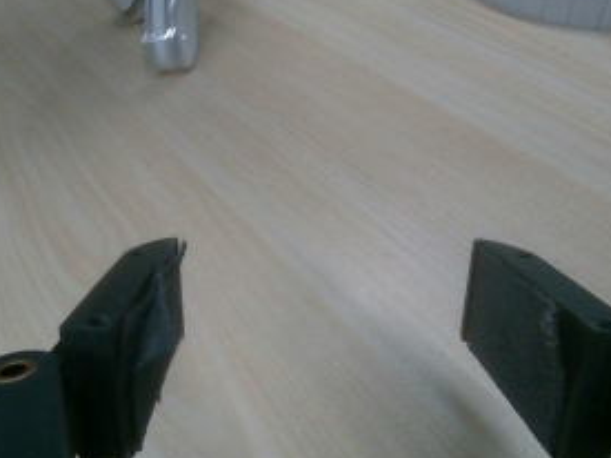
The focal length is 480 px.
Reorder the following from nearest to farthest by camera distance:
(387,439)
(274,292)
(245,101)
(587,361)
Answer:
(587,361) < (387,439) < (274,292) < (245,101)

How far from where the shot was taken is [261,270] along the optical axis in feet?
0.53

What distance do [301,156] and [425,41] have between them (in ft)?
0.24

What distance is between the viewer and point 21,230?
19.5 cm

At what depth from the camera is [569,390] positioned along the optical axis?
7.3 cm

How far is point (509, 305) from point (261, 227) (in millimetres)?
98

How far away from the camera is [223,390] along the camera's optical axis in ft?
0.46

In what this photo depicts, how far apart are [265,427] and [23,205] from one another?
0.482ft

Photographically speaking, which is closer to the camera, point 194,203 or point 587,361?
point 587,361

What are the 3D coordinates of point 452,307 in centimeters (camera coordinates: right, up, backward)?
(4.2, -2.3, -14.0)

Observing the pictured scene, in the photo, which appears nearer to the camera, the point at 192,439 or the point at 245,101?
the point at 192,439

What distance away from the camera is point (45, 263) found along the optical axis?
0.599ft

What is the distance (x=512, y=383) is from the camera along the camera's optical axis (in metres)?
0.09

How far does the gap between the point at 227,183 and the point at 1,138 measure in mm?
134

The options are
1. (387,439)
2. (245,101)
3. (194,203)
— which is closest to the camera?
(387,439)

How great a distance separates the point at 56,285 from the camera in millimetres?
176

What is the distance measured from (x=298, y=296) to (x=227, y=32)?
14.8 centimetres

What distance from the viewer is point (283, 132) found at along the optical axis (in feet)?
0.63

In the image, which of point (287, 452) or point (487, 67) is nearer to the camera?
point (287, 452)

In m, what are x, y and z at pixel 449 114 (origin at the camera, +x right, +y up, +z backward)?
(0.052, 0.041, -0.178)

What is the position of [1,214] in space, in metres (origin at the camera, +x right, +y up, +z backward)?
(-0.133, 0.006, -0.203)

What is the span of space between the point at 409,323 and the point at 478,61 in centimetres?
10.9

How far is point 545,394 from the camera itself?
78mm
